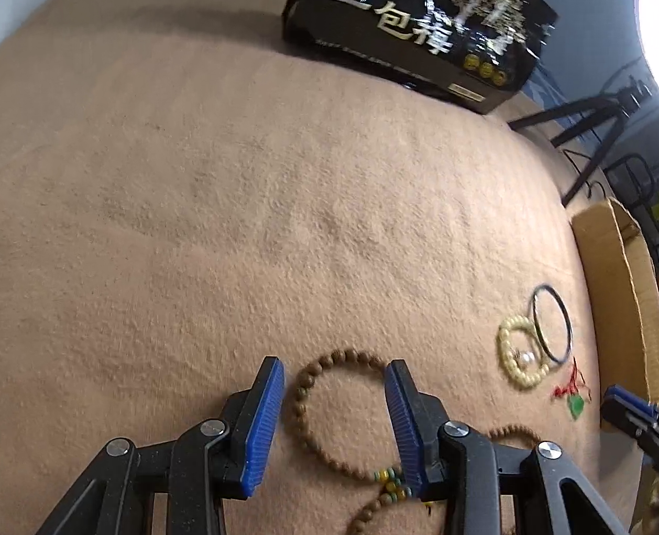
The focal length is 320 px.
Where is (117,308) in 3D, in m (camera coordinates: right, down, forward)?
(-0.091, 0.016, 0.117)

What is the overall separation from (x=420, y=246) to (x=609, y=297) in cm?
24.8

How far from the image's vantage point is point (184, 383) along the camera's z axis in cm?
11.9

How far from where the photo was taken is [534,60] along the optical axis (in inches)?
9.03

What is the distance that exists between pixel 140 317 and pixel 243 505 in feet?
0.31

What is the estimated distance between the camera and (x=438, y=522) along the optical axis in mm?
134

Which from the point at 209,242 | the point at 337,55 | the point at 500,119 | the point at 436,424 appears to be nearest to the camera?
the point at 436,424

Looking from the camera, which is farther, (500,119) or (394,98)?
(500,119)

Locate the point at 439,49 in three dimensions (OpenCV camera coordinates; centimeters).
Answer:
(9.3, -18.8, 21.8)

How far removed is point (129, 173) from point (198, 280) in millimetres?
71

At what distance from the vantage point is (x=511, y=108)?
1.162ft

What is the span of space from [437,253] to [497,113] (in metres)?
0.26

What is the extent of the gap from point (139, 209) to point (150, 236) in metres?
0.02

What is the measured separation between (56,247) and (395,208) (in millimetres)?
190

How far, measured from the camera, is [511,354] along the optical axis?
7.42 inches

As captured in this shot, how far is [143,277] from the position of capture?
12.6cm

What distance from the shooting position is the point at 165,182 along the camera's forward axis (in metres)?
0.14

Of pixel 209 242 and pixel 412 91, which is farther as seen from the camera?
pixel 412 91

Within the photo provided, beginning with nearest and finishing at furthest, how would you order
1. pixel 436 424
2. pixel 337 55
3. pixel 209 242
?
pixel 436 424 < pixel 209 242 < pixel 337 55

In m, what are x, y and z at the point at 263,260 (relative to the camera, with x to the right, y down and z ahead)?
(-0.031, -0.004, 0.151)

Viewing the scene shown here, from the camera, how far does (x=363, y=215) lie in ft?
0.60

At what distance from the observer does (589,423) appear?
0.701 feet

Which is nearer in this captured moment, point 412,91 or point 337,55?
point 337,55
